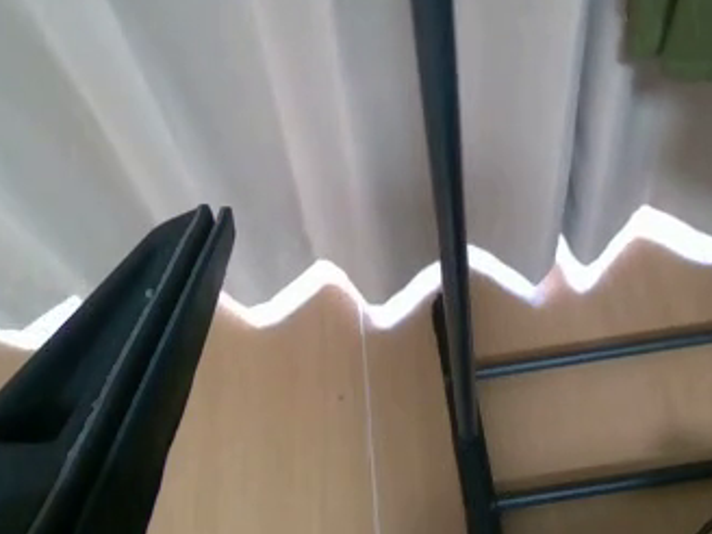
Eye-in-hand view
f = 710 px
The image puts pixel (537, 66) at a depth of 24.6 inches.
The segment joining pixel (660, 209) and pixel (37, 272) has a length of 31.0 inches.
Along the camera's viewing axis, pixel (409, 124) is 28.4 inches out.
